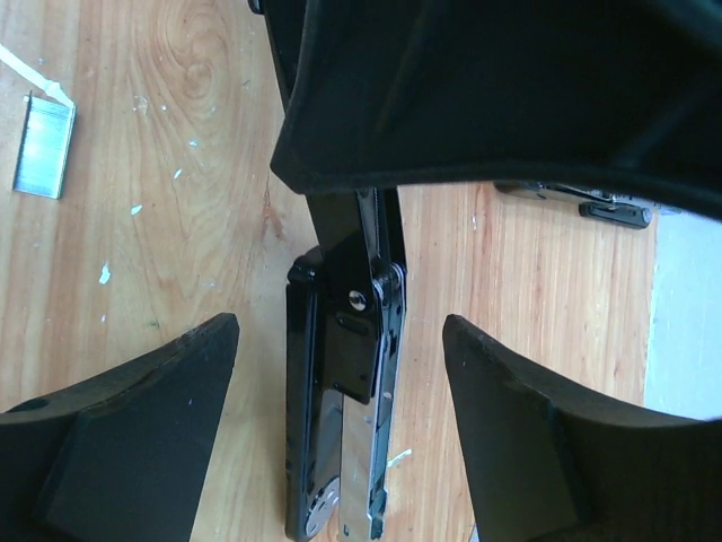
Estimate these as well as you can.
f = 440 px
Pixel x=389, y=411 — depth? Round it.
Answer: 16 centimeters
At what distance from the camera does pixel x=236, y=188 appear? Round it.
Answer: 19 centimeters
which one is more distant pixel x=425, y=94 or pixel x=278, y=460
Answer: pixel x=278, y=460
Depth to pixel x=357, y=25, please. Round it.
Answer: 9 centimeters
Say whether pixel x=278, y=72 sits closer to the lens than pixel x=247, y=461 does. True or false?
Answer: true
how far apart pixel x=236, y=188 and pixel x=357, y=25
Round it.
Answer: 11 centimeters
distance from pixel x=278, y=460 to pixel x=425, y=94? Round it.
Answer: 18 centimeters
